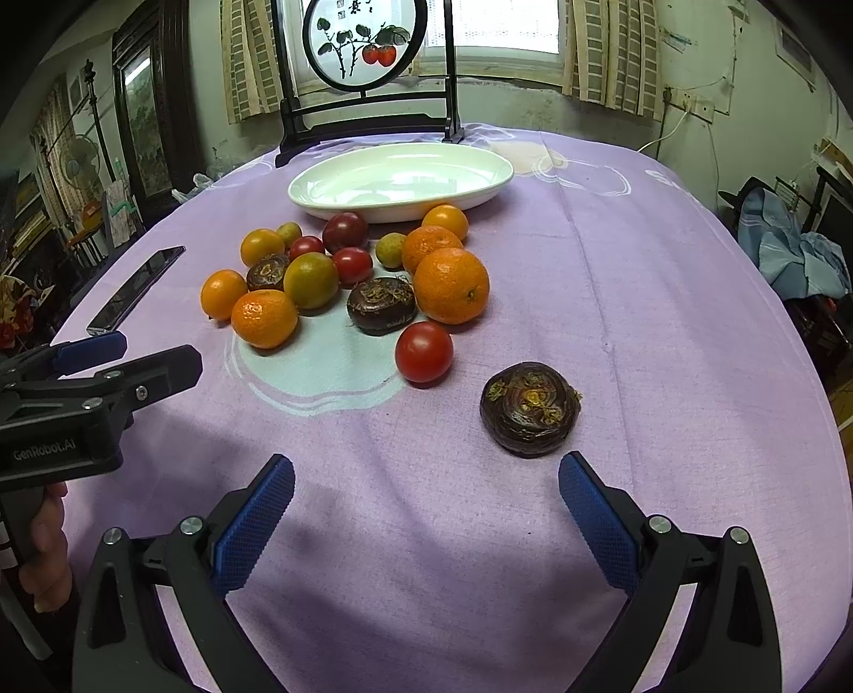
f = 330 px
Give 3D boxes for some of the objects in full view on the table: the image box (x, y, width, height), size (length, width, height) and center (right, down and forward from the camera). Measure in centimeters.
1. dark brown water chestnut: [480, 362, 101, 96], [4.1, 3.8, 2.2], [4.5, 3.0, 14.1] cm
2. dark red tomato: [395, 321, 58, 62], [2.7, 2.4, 2.3], [-0.1, 0.5, 16.7] cm

